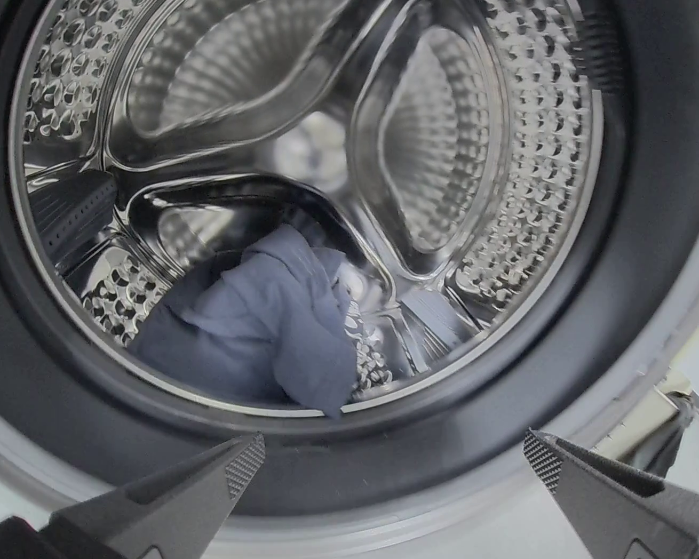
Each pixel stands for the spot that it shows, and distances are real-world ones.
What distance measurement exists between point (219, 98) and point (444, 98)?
25.7cm

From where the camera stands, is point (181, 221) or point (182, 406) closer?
point (182, 406)

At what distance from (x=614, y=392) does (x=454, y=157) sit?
1.067 ft

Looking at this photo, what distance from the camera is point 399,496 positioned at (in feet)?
0.41

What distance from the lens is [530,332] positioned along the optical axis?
5.90 inches

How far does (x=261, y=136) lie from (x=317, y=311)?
0.636ft

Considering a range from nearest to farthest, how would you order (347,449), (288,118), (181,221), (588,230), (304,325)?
(588,230) < (347,449) < (304,325) < (288,118) < (181,221)

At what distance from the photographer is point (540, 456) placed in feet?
0.23

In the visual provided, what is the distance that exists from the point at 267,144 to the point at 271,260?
13.4 centimetres

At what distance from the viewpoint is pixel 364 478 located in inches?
5.53

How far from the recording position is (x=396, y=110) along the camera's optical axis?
0.28 meters

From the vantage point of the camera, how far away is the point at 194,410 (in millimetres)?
149

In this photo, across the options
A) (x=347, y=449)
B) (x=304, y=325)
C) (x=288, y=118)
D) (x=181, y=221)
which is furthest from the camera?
(x=181, y=221)

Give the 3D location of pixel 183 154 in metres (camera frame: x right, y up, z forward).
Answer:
(-0.188, 0.139, 0.277)

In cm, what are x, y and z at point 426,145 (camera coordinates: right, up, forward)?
(9.1, 16.8, 31.9)

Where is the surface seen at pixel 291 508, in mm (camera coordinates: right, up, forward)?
(-36, -124, 123)

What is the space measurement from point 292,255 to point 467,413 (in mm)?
192

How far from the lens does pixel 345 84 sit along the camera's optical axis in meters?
0.25

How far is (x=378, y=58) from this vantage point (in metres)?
0.25

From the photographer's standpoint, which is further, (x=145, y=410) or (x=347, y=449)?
(x=347, y=449)

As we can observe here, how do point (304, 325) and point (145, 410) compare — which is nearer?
point (145, 410)

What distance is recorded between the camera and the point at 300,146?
28.1 centimetres

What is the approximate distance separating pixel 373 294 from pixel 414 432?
0.26 m
